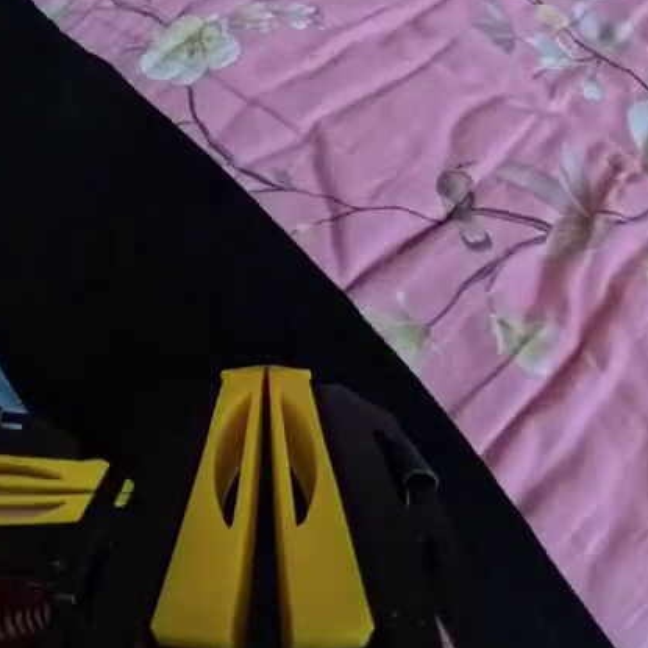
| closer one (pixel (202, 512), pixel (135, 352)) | pixel (202, 512) |
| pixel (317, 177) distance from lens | 255mm |
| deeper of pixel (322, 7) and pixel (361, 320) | pixel (322, 7) |
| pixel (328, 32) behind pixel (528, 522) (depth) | 129mm |
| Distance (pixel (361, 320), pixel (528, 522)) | 128mm |
